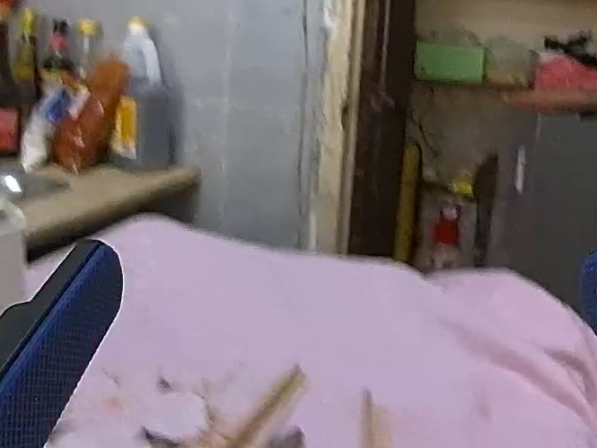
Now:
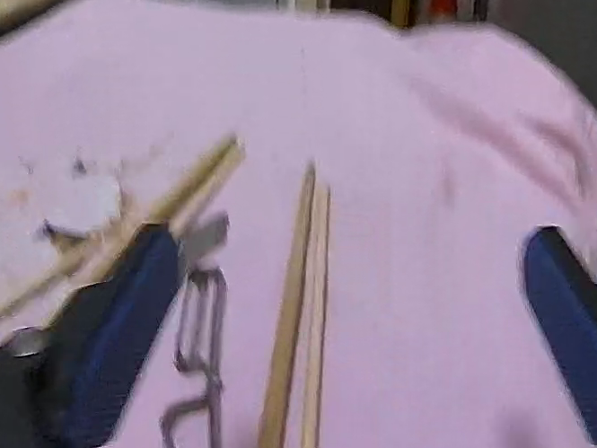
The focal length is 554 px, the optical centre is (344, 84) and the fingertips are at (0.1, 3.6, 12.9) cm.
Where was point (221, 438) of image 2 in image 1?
out of view
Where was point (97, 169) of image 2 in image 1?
[181, 386]
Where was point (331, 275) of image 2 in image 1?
out of view
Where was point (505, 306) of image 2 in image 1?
out of view
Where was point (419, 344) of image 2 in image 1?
out of view
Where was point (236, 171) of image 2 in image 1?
[304, 397]
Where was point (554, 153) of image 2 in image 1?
[567, 373]
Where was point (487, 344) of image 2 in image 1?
out of view
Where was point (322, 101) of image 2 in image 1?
[369, 340]
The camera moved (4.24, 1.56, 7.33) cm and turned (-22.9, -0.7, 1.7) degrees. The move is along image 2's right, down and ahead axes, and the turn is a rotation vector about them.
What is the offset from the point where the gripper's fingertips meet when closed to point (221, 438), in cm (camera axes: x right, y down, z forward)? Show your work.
Same point in image 1: out of view, so can't triangulate
Depth by eye ≈ 15.6 cm
Right of the camera ≈ -4.2 cm
Down from the camera ≈ 12.0 cm
Offset = (right, down, depth) - fingertips = (-4.2, 12.0, 15.6) - (0.1, 3.6, 12.9) = (-4.3, 8.4, 2.7) cm
Between the fingers? no
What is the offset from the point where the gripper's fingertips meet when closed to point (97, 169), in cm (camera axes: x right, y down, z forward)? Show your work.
Same point in image 1: (181, 386)
Lens distortion: noticeable, but triangulation still works here
Without the rotation = (181, 386) rotated by (22.9, 0.7, -1.7) degrees = (212, 143)
Parallax in x = 212 - 97 = 115 px
Pixels from centre = 212 - 344 = -132 px
Depth = (focal length × move right - pixels from centre × move ahead) / parallax = (554 × 4.24 - (-132) × 7.33) / 115 = (2348.96 - (-967.56)) / 115 = 3316.52 / 115 = 28.8 cm
Right of the camera ≈ -14.0 cm
Down from the camera ≈ 4.8 cm
Offset = (right, down, depth) - fingertips = (-14.0, 4.8, 28.8) - (0.1, 3.6, 12.9) = (-14.1, 1.2, 15.9) cm
Between the fingers? no
